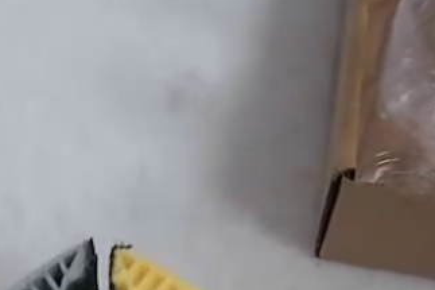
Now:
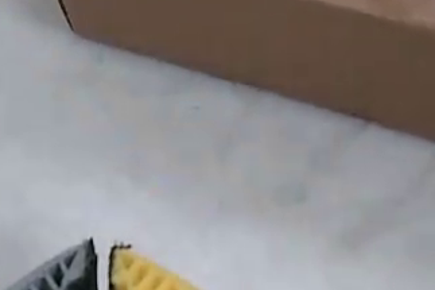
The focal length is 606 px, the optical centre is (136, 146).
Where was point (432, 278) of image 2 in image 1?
out of view
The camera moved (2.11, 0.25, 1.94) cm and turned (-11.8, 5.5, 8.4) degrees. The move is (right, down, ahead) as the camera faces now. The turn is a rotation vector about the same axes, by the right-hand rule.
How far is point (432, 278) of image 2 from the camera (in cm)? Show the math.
Same point in image 1: out of view, so can't triangulate
Depth by eye ≈ 15.3 cm
